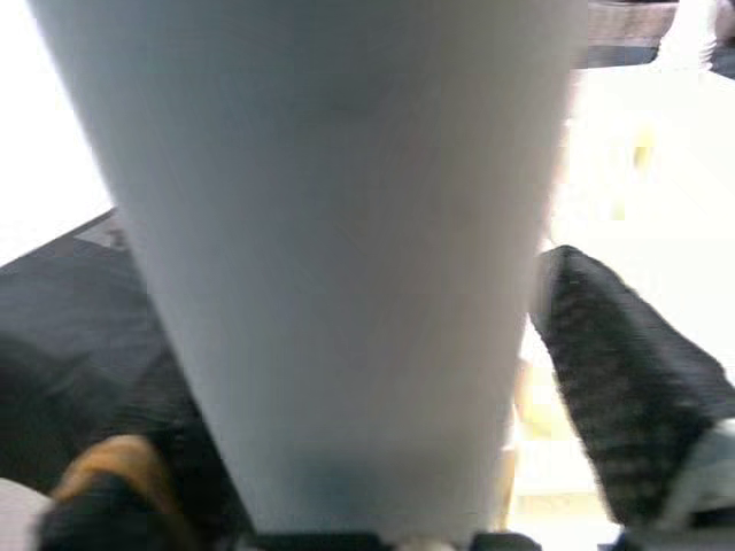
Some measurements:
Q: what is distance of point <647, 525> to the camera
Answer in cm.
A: 6.1 centimetres
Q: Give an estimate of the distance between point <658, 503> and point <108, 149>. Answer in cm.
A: 7.8 centimetres
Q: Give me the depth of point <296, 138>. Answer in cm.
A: 4.2 centimetres
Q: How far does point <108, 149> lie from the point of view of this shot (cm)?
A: 4.7 centimetres
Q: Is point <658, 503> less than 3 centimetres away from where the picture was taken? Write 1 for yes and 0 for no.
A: 0
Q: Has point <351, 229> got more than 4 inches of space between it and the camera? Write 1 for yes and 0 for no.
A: 0
